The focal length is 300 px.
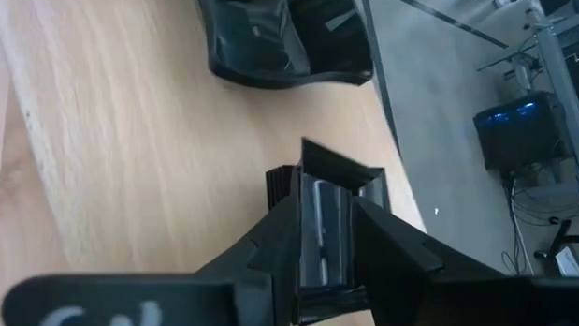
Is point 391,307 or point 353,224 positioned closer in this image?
point 391,307

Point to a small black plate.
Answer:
[332, 167]

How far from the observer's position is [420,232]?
76 mm

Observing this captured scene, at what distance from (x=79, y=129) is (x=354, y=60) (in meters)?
0.13

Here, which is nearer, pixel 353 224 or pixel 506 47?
pixel 353 224

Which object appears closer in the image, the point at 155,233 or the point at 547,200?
the point at 155,233

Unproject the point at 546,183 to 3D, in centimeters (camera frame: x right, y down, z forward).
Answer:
(206.4, 16.2, 241.0)

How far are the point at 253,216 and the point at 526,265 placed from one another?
3.05 meters

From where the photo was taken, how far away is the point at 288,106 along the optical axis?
17.1cm

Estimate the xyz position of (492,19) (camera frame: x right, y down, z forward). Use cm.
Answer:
(214.2, -151.4, 316.1)

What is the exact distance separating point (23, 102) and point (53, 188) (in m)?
0.03

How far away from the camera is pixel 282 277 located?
7.3 cm

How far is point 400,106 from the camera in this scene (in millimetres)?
1975

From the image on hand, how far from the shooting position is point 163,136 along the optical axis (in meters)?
0.13

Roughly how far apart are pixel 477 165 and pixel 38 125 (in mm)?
2718

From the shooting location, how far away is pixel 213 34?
13.5cm

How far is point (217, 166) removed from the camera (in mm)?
140

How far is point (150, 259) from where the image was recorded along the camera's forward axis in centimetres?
11.8
